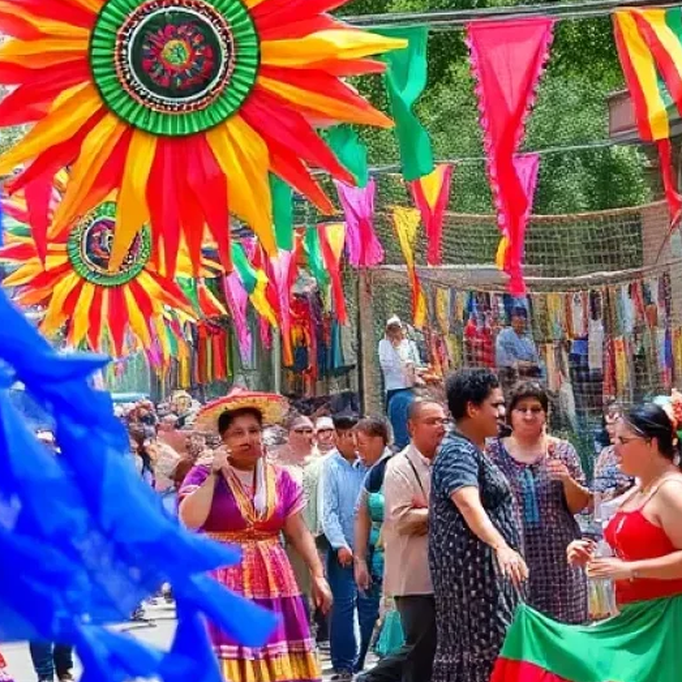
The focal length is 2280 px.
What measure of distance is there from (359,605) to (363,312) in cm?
1014

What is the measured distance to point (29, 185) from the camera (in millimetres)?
7999

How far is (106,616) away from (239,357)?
3189 cm

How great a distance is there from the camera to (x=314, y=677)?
37.8ft

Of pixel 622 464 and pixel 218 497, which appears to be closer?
pixel 622 464

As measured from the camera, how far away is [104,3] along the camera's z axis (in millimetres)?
7583

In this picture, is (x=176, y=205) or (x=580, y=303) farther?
(x=580, y=303)

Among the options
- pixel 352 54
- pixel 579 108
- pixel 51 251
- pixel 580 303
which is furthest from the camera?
pixel 579 108

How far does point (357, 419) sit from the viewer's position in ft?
54.5

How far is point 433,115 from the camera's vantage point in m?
43.1

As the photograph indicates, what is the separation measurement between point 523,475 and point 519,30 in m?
2.99

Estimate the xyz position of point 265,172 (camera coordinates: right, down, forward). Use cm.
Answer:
(-23, -52, 706)

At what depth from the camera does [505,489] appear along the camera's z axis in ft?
35.7

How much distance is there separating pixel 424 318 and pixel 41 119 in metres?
16.7

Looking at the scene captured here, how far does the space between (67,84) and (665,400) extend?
8.97ft

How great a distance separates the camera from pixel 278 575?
11.5 m

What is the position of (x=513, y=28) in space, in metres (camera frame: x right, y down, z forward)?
(0.97, -1.77, 12.89)

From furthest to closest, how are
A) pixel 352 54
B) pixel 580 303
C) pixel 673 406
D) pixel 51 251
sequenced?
pixel 580 303 → pixel 51 251 → pixel 673 406 → pixel 352 54

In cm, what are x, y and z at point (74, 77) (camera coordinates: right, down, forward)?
(-88, -87, 761)

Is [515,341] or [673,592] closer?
[673,592]

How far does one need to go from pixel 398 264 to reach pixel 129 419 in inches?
152

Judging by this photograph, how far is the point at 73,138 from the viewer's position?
7628mm

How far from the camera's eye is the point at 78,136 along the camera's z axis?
762cm
